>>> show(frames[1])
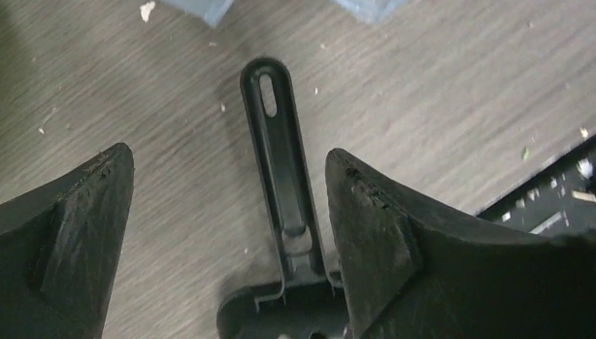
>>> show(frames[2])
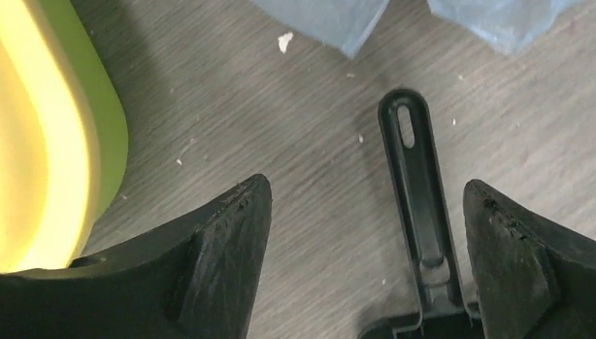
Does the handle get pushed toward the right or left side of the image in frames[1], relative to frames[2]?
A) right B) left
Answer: B)
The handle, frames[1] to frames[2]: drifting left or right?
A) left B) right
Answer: B)
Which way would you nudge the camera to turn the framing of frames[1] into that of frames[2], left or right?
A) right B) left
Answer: B)
